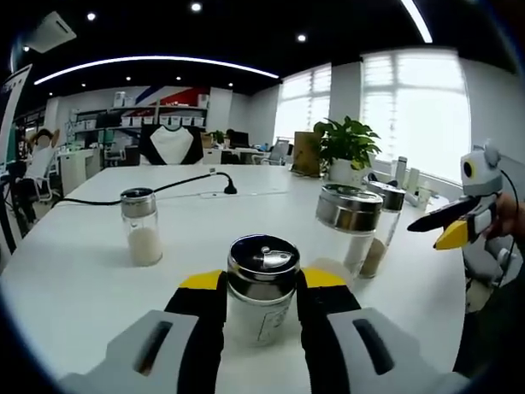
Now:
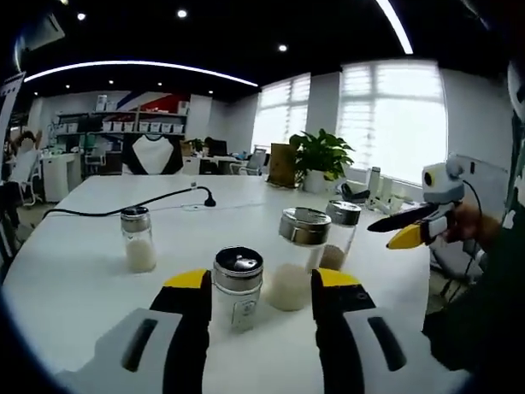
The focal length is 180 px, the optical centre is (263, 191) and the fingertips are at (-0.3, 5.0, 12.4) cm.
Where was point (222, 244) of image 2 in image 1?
[242, 234]
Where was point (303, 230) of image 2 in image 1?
[350, 210]
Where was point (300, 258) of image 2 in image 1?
[340, 249]
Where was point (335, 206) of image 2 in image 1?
[377, 186]
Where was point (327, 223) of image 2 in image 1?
[377, 202]
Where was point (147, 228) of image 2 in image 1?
[152, 213]
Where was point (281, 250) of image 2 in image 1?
[319, 238]
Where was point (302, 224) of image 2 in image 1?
[348, 202]
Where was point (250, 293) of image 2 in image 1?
[279, 301]
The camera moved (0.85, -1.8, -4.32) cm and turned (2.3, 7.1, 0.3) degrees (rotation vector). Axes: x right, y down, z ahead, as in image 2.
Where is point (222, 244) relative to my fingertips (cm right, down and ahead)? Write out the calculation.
Same point in image 1: (242, 234)
Lens distortion: small
With the camera's turn undone = (242, 234) rotated by (-2.3, -7.1, -0.3) degrees = (219, 243)
Disparity in x = 219 − 222 = -3 px, too small to triangulate
Estimated depth ≈ 32.7 cm
Right of the camera ≈ -7.7 cm
Down from the camera ≈ 10.2 cm
From the fingertips = (right, down, depth) − fingertips = (-7.7, 10.2, 32.7) − (-0.3, 5.0, 12.4) = (-7.4, 5.2, 20.3) cm
Between the fingers? no
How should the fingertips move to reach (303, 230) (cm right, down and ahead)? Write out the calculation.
Same point in image 1: (350, 210)
Lens distortion: too large to triangulate
Estimated depth ≈ 16.3 cm
Right of the camera ≈ 3.8 cm
Down from the camera ≈ 3.6 cm
From the fingertips = (right, down, depth) − fingertips = (3.8, 3.6, 16.3) − (-0.3, 5.0, 12.4) = (4.1, -1.4, 3.9) cm
Between the fingers? no
